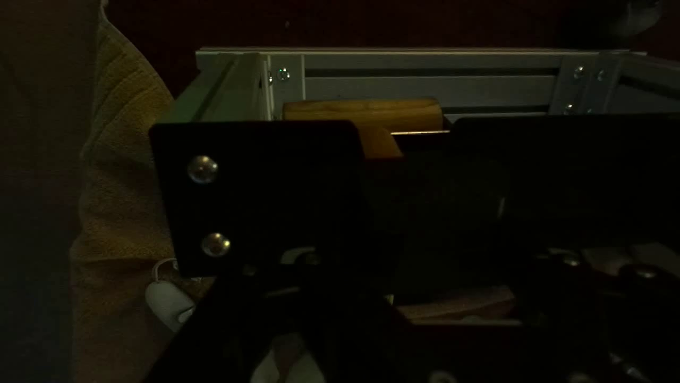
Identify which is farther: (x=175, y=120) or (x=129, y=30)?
(x=129, y=30)

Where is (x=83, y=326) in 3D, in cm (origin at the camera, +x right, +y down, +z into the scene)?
(-34.4, 17.8, 51.7)

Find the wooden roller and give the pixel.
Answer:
[361, 110]

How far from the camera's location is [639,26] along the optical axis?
0.425 metres

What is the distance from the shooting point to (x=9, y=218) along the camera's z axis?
4.049 ft

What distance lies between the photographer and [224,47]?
1.303ft

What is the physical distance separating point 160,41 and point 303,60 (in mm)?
146

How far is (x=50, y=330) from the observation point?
1424mm

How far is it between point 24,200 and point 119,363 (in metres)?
0.974

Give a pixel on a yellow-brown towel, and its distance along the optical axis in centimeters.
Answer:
[128, 223], 45.7 centimeters

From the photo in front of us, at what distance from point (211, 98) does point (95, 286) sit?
0.404 meters

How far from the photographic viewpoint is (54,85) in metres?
1.081

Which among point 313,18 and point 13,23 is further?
point 13,23

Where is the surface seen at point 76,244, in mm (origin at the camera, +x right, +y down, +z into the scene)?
(-331, 65, 484)

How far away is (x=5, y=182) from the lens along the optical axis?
118.5 centimetres

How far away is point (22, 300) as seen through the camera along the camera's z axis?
1360 mm

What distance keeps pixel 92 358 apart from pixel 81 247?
17.9cm

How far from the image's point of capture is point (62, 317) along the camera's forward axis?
141.0 cm

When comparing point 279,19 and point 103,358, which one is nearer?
point 279,19
